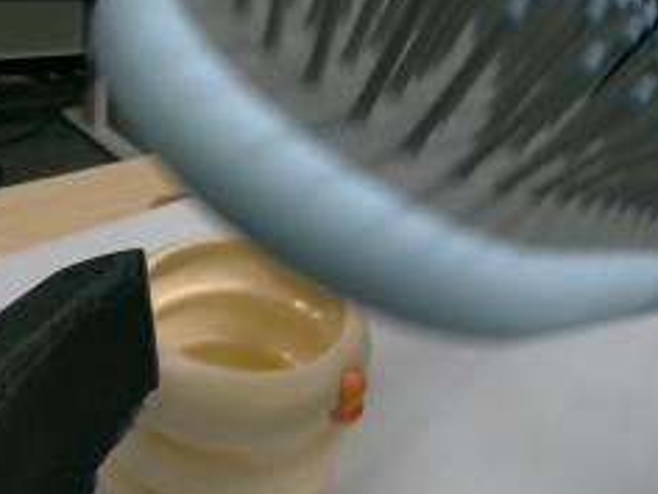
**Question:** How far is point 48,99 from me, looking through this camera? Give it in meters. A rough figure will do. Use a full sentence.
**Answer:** The range from the camera to point 48,99 is 2.00 meters.

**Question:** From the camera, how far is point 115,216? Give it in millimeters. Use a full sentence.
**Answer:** Point 115,216 is at a depth of 468 millimeters.

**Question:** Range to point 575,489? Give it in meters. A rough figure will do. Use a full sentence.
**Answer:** Point 575,489 appears at a camera distance of 0.32 meters.

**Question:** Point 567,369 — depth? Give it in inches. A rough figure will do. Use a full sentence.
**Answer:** Along the camera's viewing axis, point 567,369 is 16 inches out.

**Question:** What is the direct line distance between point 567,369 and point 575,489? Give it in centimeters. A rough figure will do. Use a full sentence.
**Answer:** The distance separating point 567,369 and point 575,489 is roughly 10 centimeters.

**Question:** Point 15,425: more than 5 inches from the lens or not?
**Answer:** Nope

